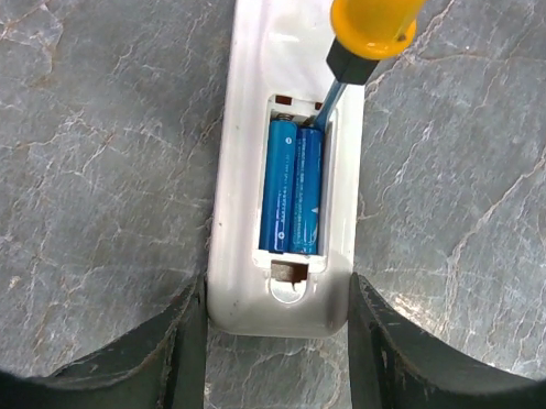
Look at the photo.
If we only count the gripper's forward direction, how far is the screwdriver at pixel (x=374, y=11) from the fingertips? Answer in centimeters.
0.6 centimeters

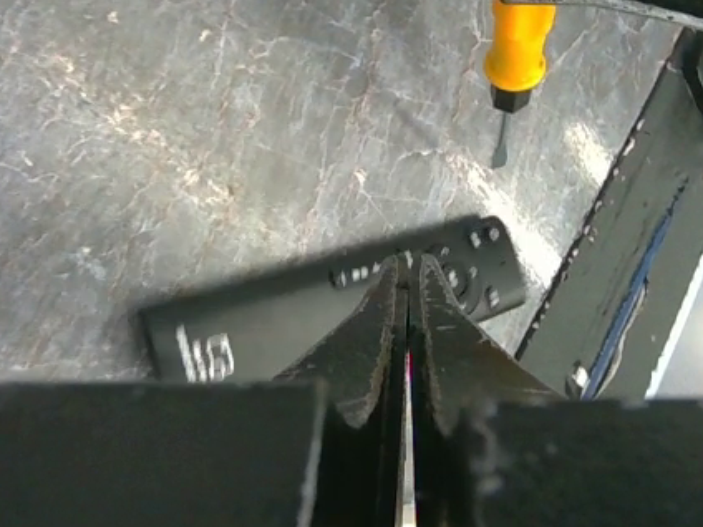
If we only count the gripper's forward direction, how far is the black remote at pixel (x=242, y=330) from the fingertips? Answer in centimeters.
1.0 centimeters

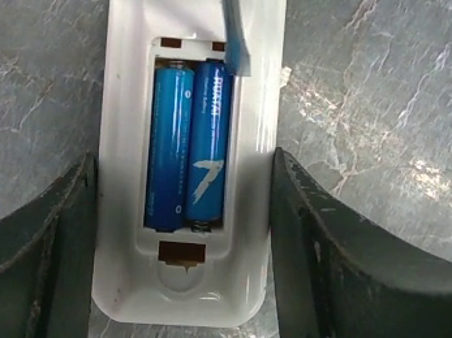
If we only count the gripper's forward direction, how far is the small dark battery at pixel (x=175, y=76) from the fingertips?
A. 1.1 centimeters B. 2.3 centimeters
A

